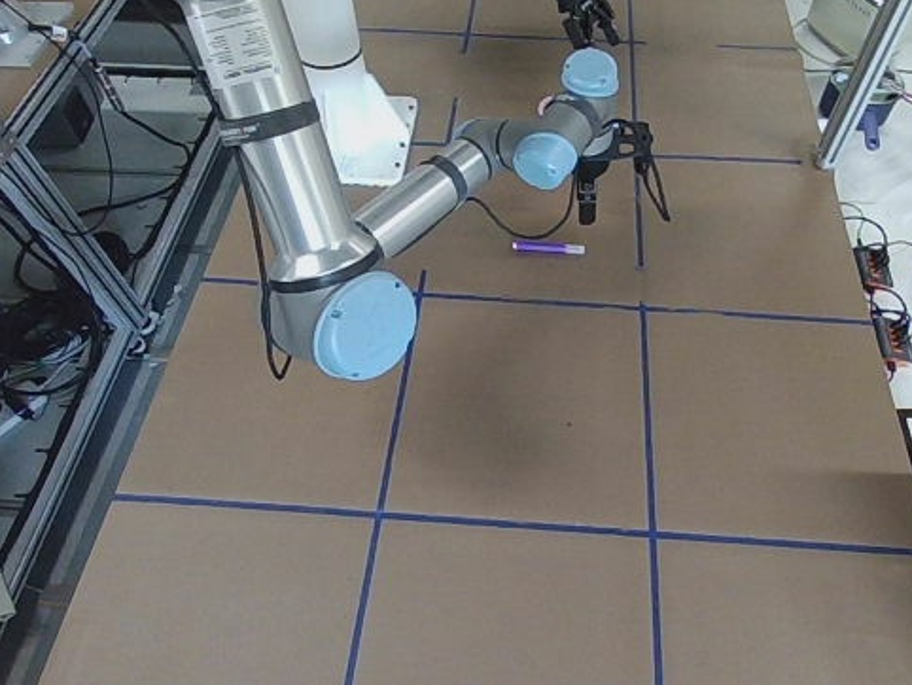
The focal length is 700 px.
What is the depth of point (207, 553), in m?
0.992
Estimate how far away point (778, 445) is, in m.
1.090
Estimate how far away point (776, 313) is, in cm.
123.0
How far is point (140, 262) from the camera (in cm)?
221.7
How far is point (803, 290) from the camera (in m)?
1.262
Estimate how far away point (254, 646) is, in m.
0.920
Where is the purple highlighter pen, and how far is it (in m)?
(562, 248), 1.311 m
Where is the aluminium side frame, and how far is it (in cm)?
(57, 231), 174.9 cm
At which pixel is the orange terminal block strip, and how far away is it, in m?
(892, 330), 1.293 m
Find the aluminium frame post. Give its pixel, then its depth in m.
(897, 29), 1.170 m
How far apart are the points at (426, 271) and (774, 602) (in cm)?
77.7
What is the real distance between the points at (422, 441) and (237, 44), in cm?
65.4
